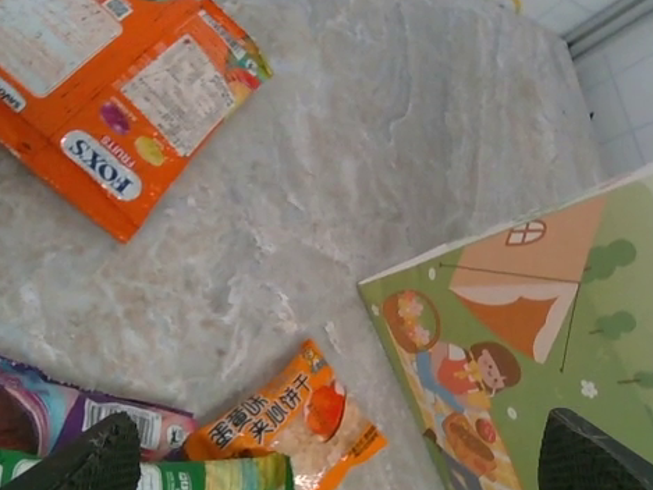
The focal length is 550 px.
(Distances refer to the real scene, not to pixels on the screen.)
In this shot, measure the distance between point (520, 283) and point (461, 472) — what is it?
142 mm

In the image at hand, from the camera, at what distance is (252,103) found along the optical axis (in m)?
0.371

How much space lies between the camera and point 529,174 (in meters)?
0.570

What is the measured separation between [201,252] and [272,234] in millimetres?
51

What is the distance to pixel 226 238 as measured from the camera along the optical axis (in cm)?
32.6

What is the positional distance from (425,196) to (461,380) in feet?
0.578

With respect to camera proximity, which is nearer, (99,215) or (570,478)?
(570,478)

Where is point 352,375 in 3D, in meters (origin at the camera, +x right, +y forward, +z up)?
(0.017, 0.350, -0.084)

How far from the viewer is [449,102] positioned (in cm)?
52.0

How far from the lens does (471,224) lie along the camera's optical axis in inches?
18.82

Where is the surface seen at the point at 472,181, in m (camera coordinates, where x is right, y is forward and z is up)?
(0.134, 0.501, 0.058)

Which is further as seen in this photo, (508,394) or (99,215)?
(508,394)

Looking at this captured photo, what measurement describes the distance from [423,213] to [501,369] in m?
0.174

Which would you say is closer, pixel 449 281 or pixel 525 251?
pixel 525 251

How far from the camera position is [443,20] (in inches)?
22.14

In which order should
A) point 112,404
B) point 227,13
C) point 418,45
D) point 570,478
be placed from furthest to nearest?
1. point 418,45
2. point 227,13
3. point 112,404
4. point 570,478

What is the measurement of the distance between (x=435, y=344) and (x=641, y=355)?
0.119m

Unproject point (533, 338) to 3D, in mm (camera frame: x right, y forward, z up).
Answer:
(108, 281, -49)

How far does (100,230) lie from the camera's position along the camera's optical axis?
0.928 feet

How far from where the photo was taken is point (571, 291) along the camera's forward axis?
263 millimetres

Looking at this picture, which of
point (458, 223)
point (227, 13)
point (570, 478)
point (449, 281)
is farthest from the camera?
point (458, 223)

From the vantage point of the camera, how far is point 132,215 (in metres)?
0.283

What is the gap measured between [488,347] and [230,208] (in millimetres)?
172
